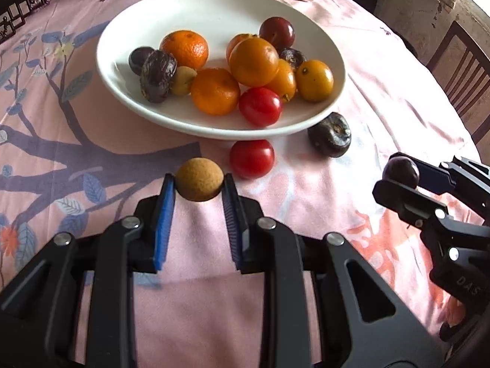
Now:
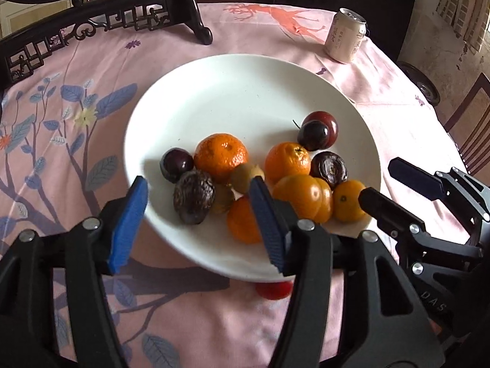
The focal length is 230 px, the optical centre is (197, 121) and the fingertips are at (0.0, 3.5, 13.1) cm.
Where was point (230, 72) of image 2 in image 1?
[192, 1]
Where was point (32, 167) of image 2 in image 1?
[14, 99]
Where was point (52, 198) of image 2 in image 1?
[31, 117]
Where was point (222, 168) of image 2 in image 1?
[183, 49]
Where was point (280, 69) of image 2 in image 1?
out of view
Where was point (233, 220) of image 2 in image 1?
[196, 89]
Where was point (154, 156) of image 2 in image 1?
[124, 60]
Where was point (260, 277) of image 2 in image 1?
[231, 133]
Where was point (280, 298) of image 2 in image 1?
[259, 174]
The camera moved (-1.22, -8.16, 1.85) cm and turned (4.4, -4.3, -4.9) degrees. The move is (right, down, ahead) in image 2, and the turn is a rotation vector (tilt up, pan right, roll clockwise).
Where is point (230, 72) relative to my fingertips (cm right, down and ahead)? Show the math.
In image 1: (192, 1)
Lens distortion: too large to triangulate
Depth ≈ 28.2 cm
Right of the camera = (x − centre x) × depth ÷ focal length = (230 − 197) × 28.2 ÷ 230 = 4.0 cm
Down from the camera = (y − centre y) × depth ÷ focal length = (72 − 121) × 28.2 ÷ 230 = -6.0 cm
Offset = (right, down, depth) − fingertips = (4.0, -6.0, 28.2) − (0.0, 3.5, 13.1) = (4.0, -9.5, 15.1) cm
Between the fingers? no
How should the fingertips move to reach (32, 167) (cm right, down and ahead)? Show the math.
In image 1: (14, 99)
Lens distortion: too large to triangulate
Depth ≈ 21.1 cm
Right of the camera ≈ -19.0 cm
Down from the camera ≈ 5.3 cm
Offset = (right, down, depth) − fingertips = (-19.0, 5.3, 21.1) − (0.0, 3.5, 13.1) = (-19.0, 1.8, 8.0) cm
Between the fingers? no
